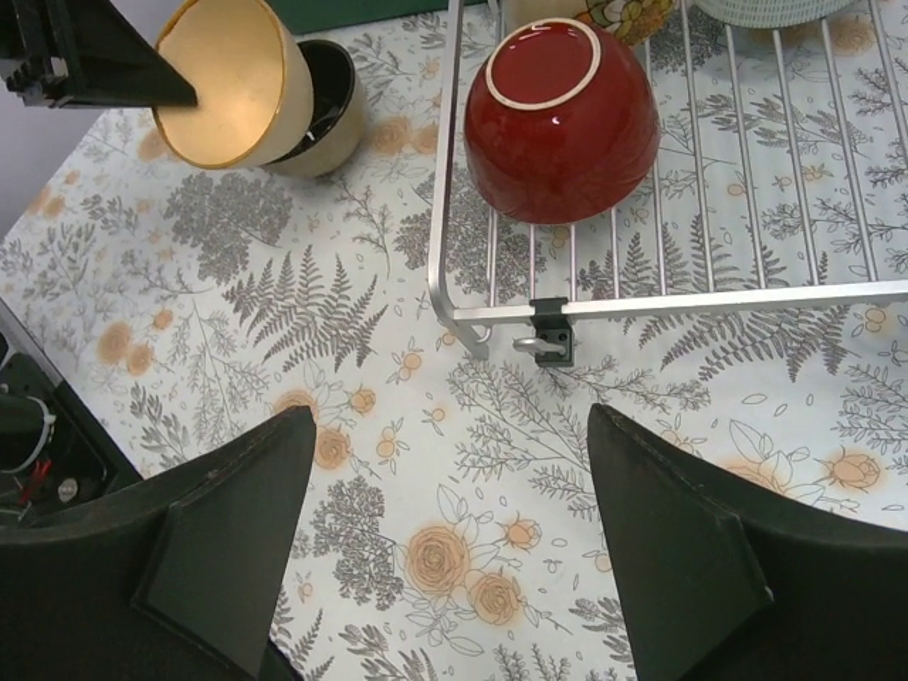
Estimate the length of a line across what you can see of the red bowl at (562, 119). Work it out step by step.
Real size ≈ 10.4 cm
Edge pixels: (466, 121), (657, 121)
Apparent size = 657 - 466 = 191 px
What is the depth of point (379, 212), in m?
0.43
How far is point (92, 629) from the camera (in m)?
0.06
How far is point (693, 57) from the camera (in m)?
0.38
